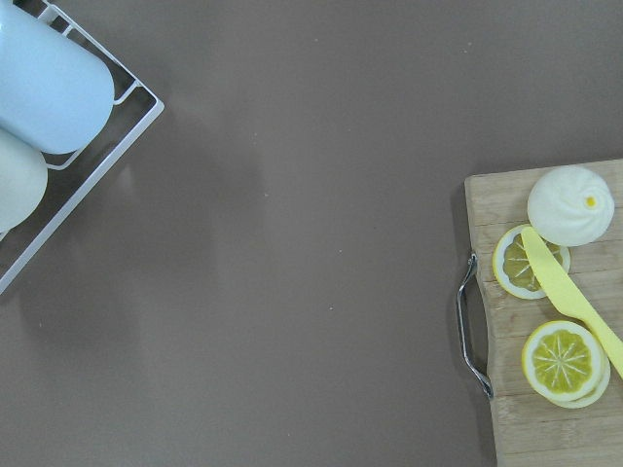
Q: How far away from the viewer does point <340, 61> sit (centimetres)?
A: 38.5
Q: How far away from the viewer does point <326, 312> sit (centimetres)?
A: 37.7
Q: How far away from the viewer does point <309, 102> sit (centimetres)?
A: 38.5
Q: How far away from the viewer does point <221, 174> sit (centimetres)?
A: 38.7
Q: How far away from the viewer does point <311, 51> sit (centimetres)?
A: 38.6
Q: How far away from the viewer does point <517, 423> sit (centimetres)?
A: 34.9
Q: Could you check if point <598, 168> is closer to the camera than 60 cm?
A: yes
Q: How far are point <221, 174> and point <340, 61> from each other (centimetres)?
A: 13.9
